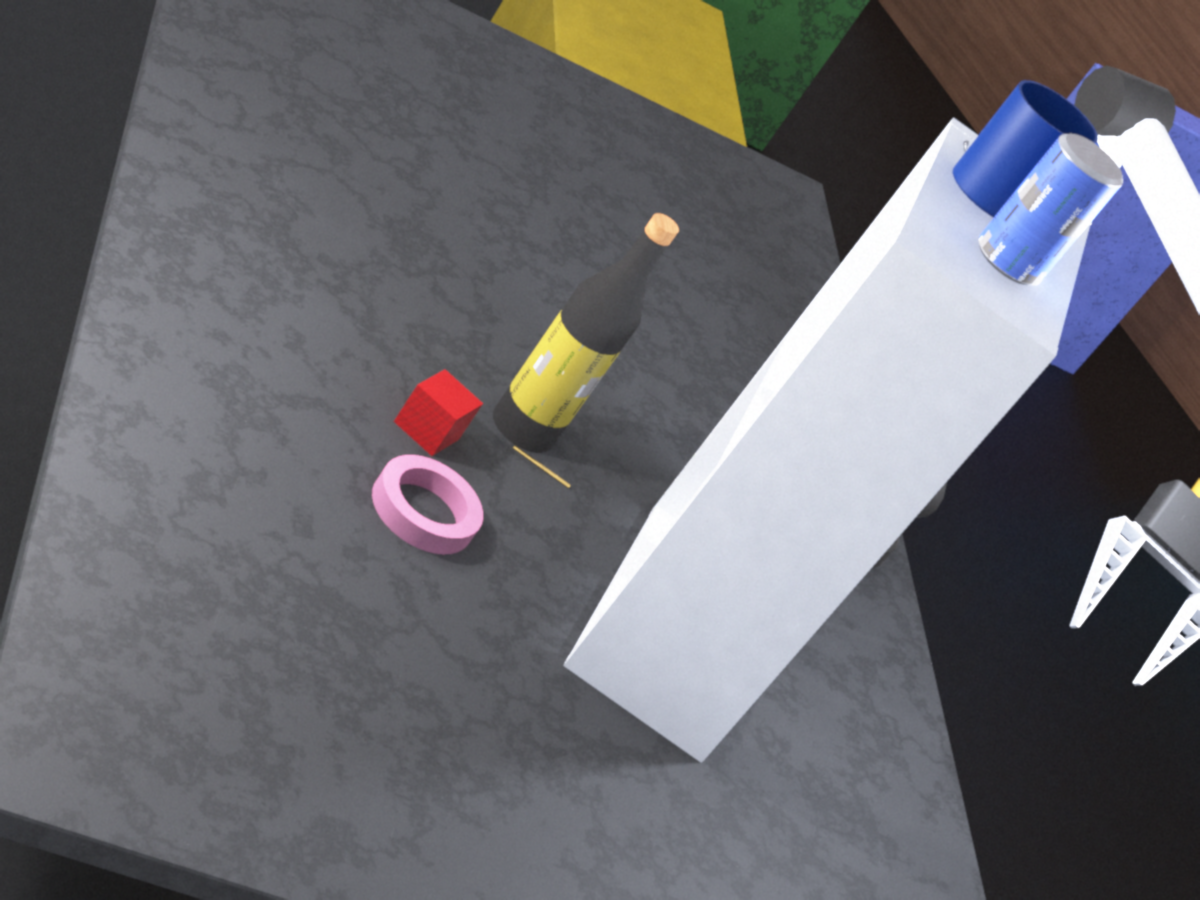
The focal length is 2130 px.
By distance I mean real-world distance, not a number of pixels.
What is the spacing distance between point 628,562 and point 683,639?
0.22 metres

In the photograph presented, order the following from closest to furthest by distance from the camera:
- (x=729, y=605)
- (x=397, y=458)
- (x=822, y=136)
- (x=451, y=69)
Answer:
(x=729, y=605), (x=397, y=458), (x=451, y=69), (x=822, y=136)

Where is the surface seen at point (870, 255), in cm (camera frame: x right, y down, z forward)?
(26.8, -19.3, 210.8)

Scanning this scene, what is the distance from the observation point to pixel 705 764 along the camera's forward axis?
2.07m

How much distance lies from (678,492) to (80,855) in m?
0.86

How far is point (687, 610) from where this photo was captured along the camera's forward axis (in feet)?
6.54

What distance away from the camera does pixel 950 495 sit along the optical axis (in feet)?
13.56

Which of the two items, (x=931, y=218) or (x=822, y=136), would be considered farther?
(x=822, y=136)

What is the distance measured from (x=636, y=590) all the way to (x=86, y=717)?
540 millimetres

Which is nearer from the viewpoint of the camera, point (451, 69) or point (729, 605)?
point (729, 605)

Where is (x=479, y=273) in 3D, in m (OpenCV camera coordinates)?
(-0.141, -0.207, 2.496)

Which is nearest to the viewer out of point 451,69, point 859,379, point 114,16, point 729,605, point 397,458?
point 859,379

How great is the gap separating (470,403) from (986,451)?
2.33 metres

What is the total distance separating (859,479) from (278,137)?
3.077 ft

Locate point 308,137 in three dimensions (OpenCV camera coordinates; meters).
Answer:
(-0.344, -0.369, 2.513)

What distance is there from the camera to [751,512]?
1.92 meters

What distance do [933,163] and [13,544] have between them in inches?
54.71

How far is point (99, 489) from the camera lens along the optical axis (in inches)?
74.82

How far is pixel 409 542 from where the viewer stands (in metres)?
2.07

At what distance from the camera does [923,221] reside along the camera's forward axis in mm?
1825

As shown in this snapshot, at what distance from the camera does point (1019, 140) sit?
73.81 inches

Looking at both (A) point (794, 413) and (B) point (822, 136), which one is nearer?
(A) point (794, 413)

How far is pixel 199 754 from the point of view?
174.0 cm
